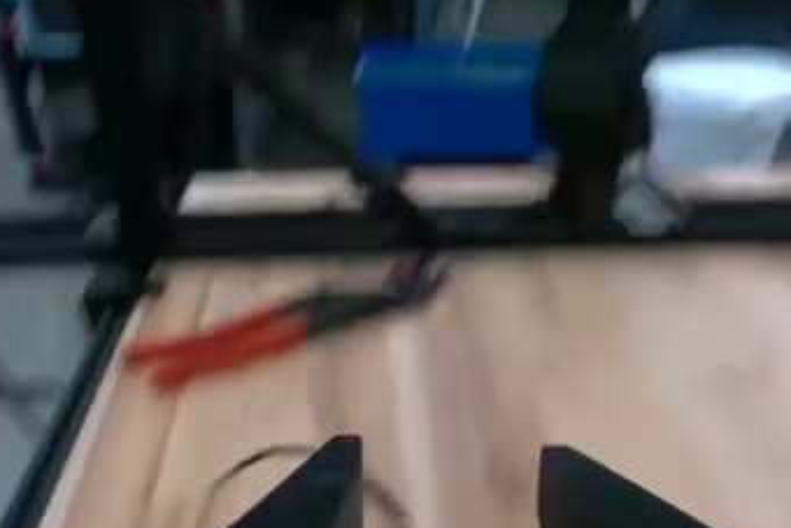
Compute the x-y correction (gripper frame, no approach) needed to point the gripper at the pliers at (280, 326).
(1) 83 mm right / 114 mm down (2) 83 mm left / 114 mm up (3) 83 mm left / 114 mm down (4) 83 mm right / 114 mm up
3
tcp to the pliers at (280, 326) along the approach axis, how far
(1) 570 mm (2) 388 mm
2
